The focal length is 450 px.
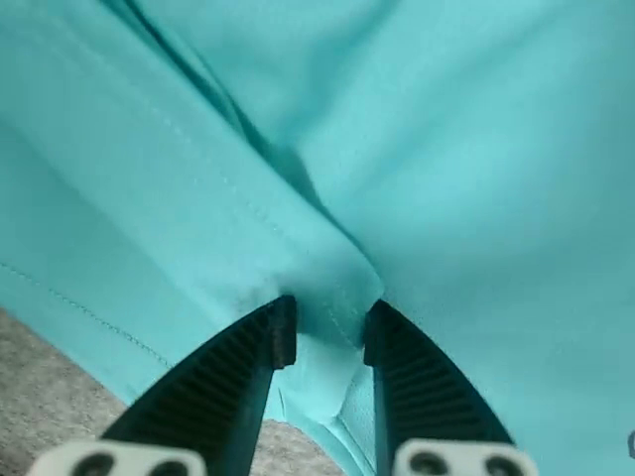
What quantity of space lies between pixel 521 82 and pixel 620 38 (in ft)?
0.07

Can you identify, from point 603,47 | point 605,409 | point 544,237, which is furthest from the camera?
point 605,409

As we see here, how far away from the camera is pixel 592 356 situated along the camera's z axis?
144mm

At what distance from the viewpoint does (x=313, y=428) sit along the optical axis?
160mm

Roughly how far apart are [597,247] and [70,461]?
0.13m

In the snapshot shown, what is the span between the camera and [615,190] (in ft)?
0.37

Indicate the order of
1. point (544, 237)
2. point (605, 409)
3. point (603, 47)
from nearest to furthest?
1. point (603, 47)
2. point (544, 237)
3. point (605, 409)

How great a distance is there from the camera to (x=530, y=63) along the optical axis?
0.10m

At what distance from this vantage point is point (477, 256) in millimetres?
127

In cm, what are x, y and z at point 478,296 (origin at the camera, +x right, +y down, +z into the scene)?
(4.9, 1.9, 13.4)

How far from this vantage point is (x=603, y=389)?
0.15 metres

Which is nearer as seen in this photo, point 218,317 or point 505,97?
point 505,97

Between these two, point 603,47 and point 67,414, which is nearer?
point 603,47

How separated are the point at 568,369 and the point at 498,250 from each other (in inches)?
2.19

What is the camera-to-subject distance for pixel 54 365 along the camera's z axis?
0.17 meters

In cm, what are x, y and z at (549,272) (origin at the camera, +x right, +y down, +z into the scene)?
(6.7, 1.1, 12.8)

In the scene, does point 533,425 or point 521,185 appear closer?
point 521,185

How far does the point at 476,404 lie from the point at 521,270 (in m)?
0.06

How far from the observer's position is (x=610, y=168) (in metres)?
0.11

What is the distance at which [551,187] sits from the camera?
114 millimetres

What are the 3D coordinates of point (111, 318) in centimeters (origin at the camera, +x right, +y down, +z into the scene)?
(-6.5, 2.8, 14.7)

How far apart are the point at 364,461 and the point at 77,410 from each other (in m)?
0.12
